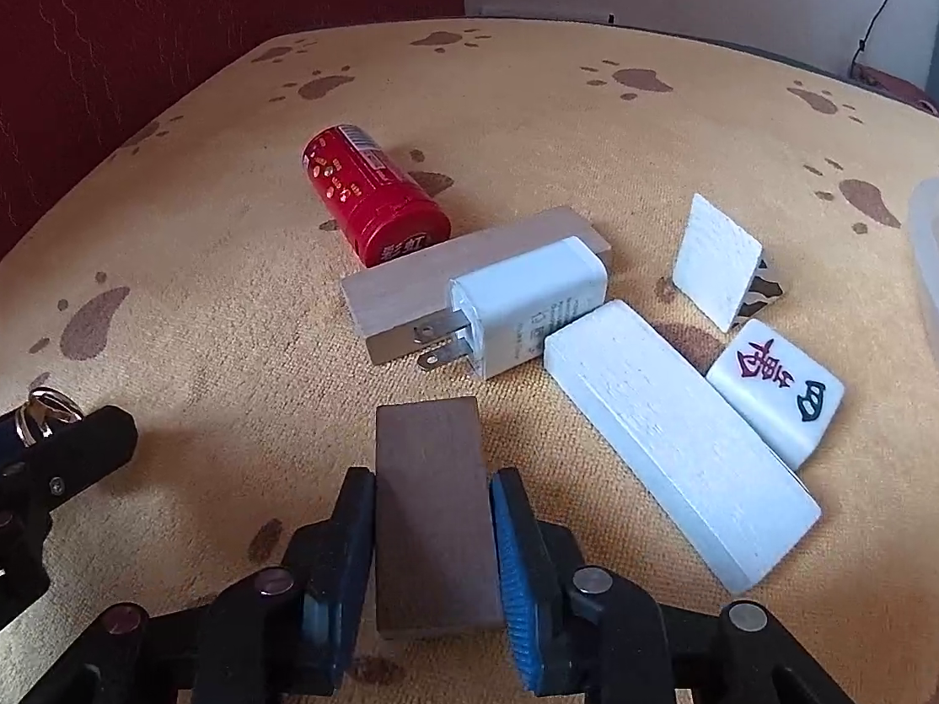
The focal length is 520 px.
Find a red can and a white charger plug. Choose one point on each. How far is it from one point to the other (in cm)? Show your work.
Red can: pixel (384, 212), depth ≈ 17.1 cm
White charger plug: pixel (507, 307), depth ≈ 13.7 cm
Offset across the image ≈ 5.0 cm
Depth offset = 17.1 - 13.7 = 3.4 cm
Distance = √(offset across the image² + depth offset²) = √(5.0² + 3.4²) = 6.0 cm
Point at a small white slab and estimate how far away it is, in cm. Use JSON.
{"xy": [717, 258], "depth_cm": 14.4}
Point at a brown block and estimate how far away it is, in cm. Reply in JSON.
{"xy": [436, 566], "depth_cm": 10.2}
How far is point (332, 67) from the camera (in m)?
0.355
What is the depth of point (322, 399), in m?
0.159
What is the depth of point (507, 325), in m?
0.138
